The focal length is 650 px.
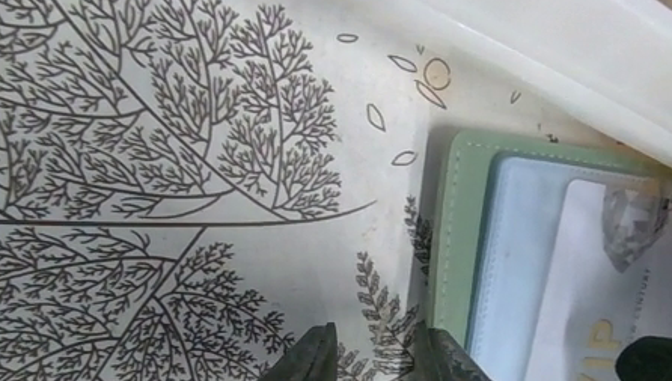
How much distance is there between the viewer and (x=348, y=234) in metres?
0.15

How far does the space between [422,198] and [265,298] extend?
4.5 centimetres

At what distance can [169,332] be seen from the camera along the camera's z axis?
135mm

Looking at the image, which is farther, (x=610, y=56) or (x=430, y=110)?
(x=430, y=110)

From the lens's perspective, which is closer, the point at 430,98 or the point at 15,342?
the point at 15,342

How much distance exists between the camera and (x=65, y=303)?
12.6cm

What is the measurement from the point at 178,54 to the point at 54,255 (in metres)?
0.04

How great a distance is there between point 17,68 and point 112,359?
5.7 cm

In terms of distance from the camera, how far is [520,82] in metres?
0.13

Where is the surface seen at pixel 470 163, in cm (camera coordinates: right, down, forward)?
(3.3, -0.6, 15.8)

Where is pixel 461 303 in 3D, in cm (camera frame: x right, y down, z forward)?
(3.2, 2.8, 15.8)

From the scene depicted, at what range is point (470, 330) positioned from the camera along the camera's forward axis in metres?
0.16

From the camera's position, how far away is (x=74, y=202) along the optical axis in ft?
0.41

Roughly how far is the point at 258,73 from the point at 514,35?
0.05 m

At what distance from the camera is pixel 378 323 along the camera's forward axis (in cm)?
15.5

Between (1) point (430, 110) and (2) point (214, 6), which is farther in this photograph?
(1) point (430, 110)

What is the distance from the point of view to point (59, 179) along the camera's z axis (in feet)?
0.41

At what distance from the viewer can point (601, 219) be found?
0.554 feet

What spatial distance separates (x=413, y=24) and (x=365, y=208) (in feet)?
0.15

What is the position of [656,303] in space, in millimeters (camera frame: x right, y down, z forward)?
(94, 33, 180)

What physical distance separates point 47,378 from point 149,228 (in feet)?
0.11
